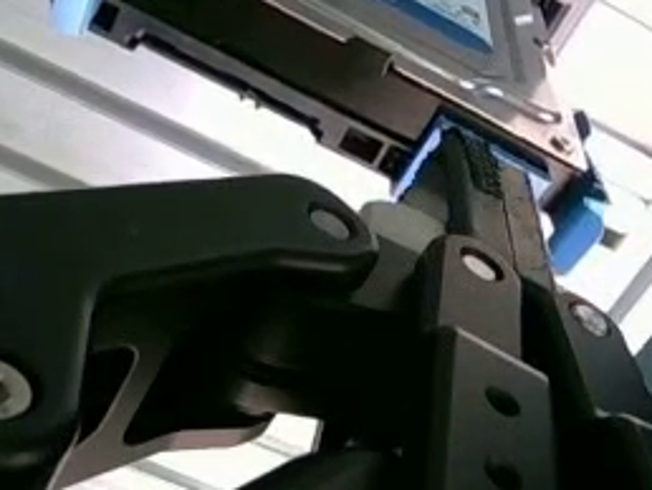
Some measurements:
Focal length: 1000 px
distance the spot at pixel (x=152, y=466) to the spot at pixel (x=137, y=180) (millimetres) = 143
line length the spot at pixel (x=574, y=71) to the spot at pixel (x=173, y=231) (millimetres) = 273
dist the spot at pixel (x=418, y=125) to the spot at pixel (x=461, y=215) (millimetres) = 59
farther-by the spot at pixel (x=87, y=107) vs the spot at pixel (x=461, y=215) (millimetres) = 229
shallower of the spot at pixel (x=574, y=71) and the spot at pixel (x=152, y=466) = spot at pixel (x=574, y=71)
